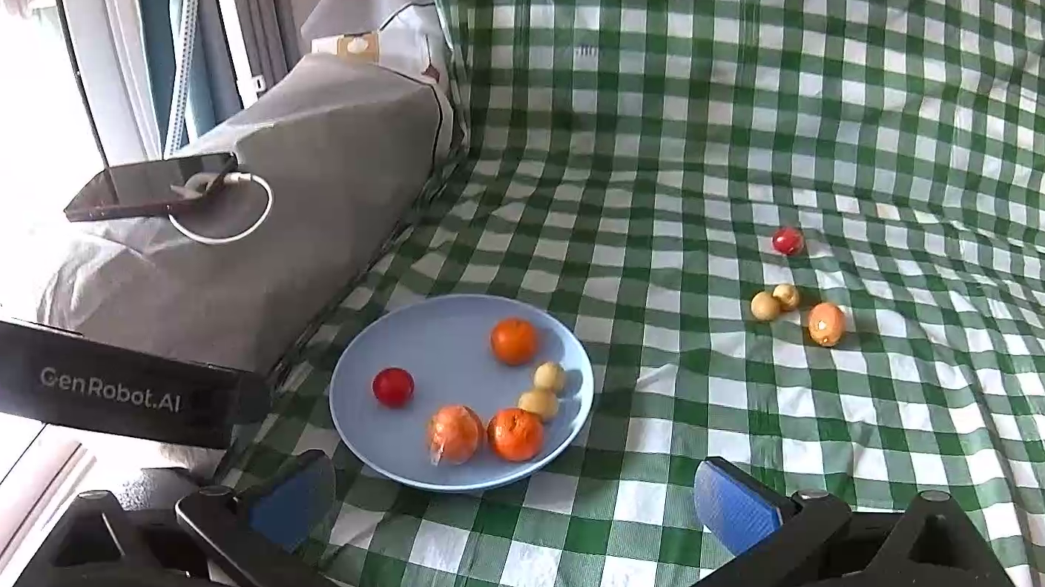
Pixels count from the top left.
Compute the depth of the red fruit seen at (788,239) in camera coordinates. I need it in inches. roughly 21.4 inches
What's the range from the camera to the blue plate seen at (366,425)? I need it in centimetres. roughly 38.9 centimetres
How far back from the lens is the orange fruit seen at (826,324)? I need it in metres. roughly 0.444 metres
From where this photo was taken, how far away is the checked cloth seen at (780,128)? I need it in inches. roughly 25.0 inches
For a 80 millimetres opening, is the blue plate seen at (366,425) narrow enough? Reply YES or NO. NO
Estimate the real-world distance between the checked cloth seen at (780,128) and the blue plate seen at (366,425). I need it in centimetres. roughly 61.6 centimetres
